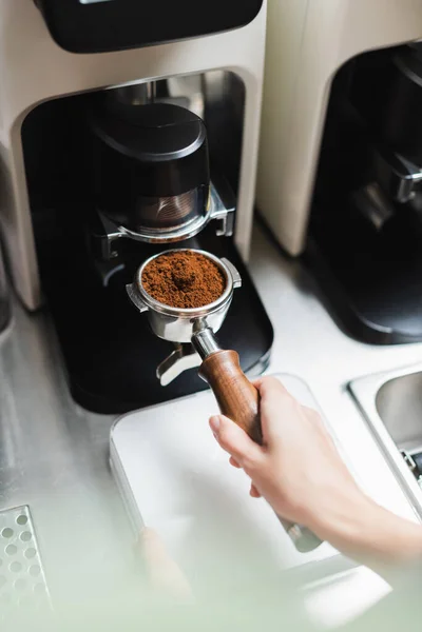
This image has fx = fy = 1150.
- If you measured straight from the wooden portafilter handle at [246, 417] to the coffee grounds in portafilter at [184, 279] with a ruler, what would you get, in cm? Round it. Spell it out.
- Eleven centimetres.
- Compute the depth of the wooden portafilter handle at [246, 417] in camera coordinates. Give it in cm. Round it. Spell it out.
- Seventy-one centimetres.
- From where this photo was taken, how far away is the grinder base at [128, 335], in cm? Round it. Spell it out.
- Eighty-six centimetres.
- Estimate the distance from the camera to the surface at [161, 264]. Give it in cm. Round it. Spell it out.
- Seventy-eight centimetres.
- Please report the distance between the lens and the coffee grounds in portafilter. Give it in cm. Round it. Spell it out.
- Seventy-seven centimetres.
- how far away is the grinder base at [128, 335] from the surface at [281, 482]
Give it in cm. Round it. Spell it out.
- Twenty-two centimetres.
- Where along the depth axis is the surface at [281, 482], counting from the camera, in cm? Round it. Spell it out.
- Sixty-nine centimetres.
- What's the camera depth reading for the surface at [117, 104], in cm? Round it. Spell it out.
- Seventy-eight centimetres.
